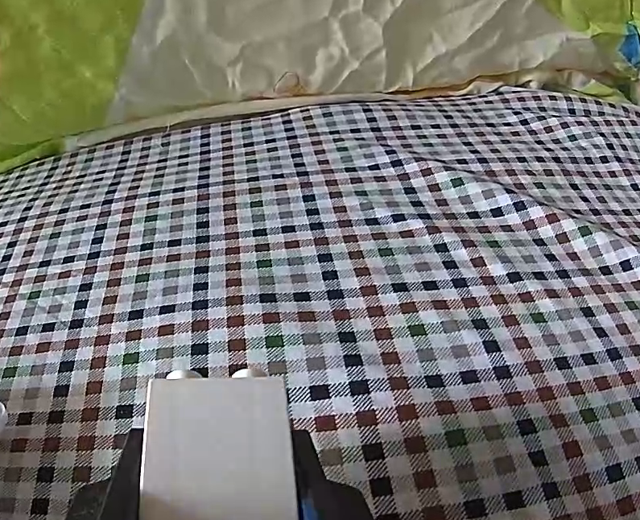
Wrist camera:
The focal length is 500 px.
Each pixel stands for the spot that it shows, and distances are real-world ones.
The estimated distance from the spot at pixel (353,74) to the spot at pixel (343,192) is twelve centimetres.
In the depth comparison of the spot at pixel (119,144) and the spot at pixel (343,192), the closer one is the spot at pixel (343,192).
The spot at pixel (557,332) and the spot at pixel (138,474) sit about seventeen centimetres from each other.
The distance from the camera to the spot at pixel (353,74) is thirty-four centimetres.
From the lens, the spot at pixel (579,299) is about twenty centimetres away.
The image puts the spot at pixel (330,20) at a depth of thirty-one centimetres.
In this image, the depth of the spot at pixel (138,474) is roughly nine centimetres.
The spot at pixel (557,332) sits eighteen centimetres from the camera.
